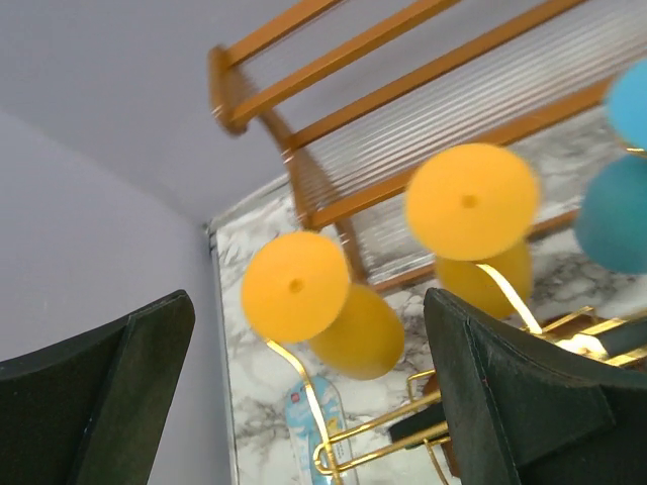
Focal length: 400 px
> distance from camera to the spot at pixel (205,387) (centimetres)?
Roughly 59.4 centimetres.
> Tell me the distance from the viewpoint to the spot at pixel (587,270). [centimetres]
43.6 centimetres from the camera.
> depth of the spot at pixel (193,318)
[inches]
That's 5.9 inches.
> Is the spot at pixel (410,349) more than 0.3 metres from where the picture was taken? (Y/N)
Y
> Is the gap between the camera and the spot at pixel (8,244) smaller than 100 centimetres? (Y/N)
Y
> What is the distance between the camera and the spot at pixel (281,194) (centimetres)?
Its depth is about 69.7 centimetres.
